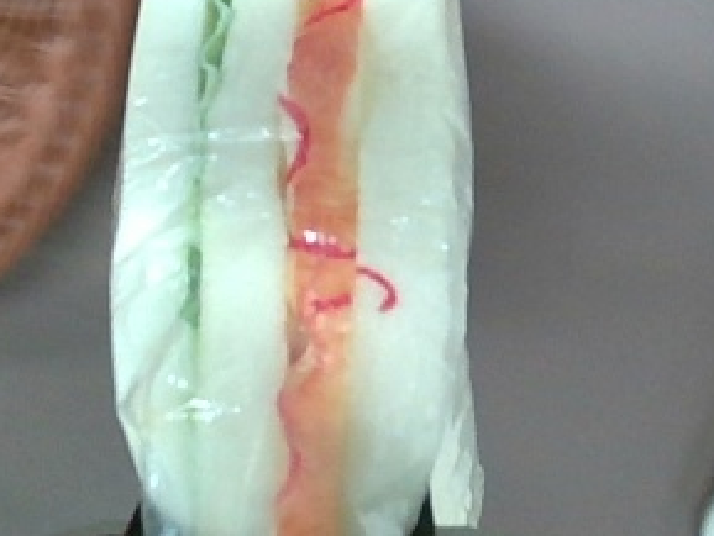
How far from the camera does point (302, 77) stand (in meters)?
0.129

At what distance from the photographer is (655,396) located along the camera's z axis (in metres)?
0.370

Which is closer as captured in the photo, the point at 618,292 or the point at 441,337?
the point at 441,337

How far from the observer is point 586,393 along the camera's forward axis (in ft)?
1.222

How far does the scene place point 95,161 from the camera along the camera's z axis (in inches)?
13.98

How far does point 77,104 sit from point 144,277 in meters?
0.184

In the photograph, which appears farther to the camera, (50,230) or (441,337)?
(50,230)

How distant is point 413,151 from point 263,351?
1.27 inches

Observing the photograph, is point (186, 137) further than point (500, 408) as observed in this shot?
No

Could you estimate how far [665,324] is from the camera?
1.173ft

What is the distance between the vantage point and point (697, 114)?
326 millimetres

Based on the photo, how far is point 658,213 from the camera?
0.342 m

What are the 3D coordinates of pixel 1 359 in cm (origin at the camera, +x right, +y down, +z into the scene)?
(-14.4, 3.6, 39.6)

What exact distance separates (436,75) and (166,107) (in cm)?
3.8

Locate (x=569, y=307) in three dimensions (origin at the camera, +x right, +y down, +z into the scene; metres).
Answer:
(0.079, 0.014, 0.360)

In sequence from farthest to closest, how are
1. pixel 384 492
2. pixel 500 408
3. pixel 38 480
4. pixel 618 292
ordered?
pixel 38 480, pixel 500 408, pixel 618 292, pixel 384 492

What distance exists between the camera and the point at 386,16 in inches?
5.19

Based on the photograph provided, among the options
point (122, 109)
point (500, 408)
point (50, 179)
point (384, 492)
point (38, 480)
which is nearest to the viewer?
point (384, 492)

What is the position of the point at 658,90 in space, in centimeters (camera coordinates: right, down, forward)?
(10.4, -6.2, 32.5)

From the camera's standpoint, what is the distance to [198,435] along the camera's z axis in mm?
121

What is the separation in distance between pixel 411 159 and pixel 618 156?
0.229 metres

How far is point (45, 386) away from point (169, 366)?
0.296m

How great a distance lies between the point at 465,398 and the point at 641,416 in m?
0.256
